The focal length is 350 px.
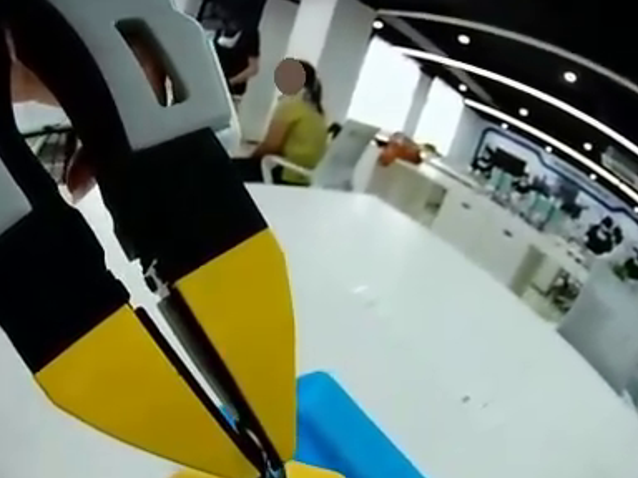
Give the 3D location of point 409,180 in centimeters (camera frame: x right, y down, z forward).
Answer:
(78.5, -51.6, 294.6)

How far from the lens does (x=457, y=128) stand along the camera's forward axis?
563.8cm

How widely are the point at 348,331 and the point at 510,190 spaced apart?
4914 mm

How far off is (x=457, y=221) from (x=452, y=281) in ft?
6.372

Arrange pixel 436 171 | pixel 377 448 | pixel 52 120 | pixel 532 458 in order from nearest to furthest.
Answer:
pixel 377 448 → pixel 532 458 → pixel 52 120 → pixel 436 171

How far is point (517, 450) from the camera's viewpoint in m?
0.339

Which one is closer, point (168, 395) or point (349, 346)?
point (168, 395)

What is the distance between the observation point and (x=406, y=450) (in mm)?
295

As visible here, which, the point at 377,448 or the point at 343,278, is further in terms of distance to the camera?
the point at 343,278

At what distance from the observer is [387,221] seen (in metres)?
0.973

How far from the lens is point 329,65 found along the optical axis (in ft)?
11.868

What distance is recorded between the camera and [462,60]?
4247 millimetres

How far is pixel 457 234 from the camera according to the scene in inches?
99.22

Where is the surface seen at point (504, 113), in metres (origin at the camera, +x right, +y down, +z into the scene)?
(3.234, -2.222, 5.202)

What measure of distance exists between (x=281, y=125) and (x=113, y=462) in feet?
5.905

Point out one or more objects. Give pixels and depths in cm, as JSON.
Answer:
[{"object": "thin tweezers", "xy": [205, 346], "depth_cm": 5.6}]

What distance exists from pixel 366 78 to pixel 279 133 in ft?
10.611

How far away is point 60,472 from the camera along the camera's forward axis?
153mm
